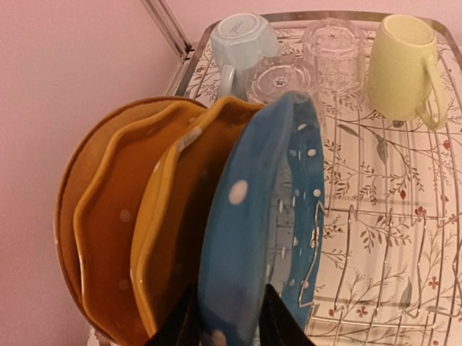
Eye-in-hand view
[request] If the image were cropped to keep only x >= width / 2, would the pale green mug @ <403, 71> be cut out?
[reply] No
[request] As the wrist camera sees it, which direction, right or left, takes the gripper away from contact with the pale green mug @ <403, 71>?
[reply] Left
